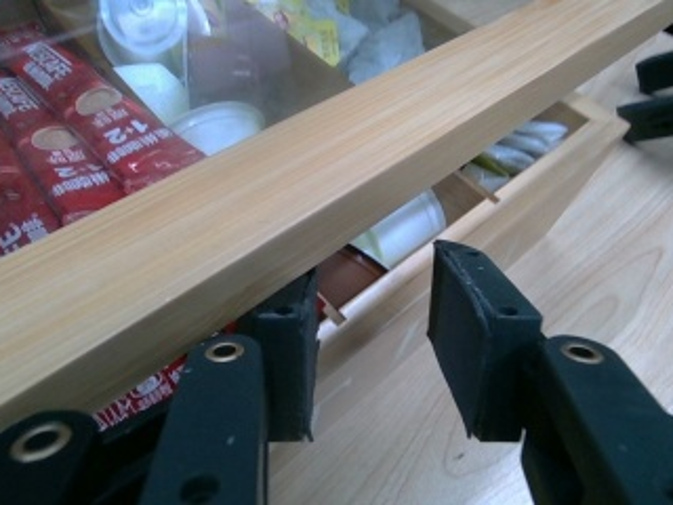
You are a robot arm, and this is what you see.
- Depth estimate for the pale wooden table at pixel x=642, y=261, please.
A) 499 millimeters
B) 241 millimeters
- B)
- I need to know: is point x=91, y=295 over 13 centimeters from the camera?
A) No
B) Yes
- A)
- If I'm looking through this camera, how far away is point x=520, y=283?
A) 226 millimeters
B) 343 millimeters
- A)
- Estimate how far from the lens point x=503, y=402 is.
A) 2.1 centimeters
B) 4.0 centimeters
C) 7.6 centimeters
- C)
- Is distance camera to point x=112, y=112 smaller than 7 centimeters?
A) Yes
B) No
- B)
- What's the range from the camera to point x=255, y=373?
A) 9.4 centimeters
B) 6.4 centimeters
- B)
